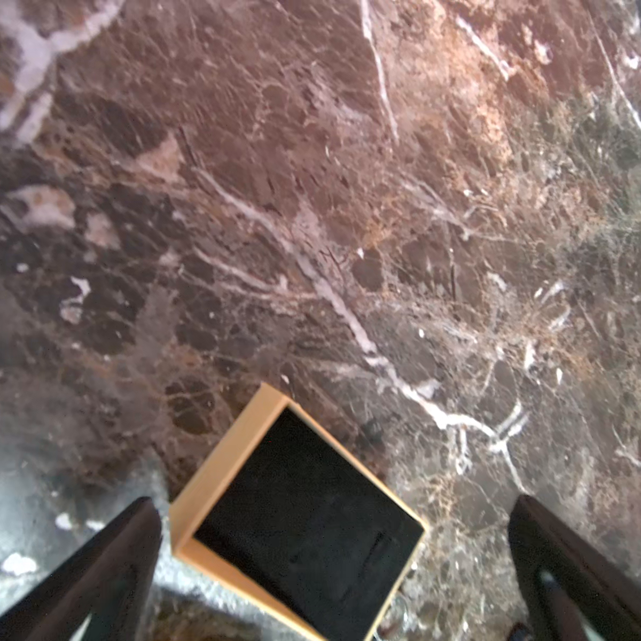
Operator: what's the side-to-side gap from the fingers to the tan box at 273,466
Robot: Maybe 1.8 cm left.
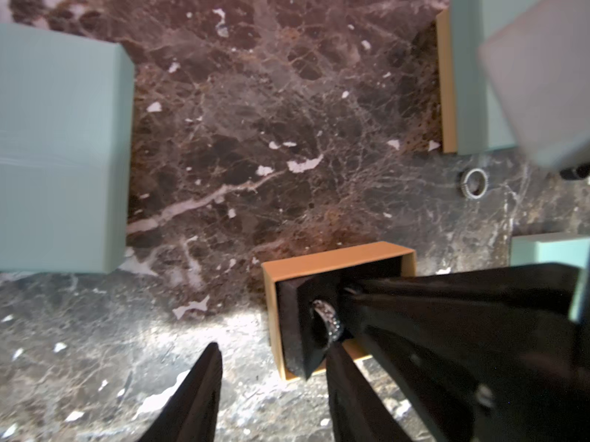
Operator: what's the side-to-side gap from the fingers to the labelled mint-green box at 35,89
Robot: Maybe 8.0 cm left.
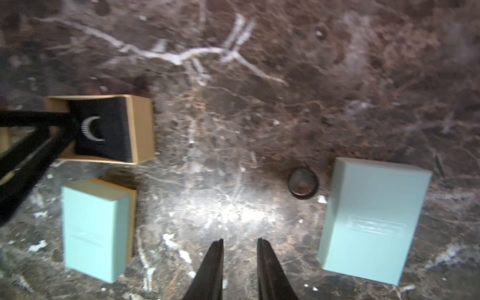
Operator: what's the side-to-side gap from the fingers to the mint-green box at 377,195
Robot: Maybe 9.3 cm right.
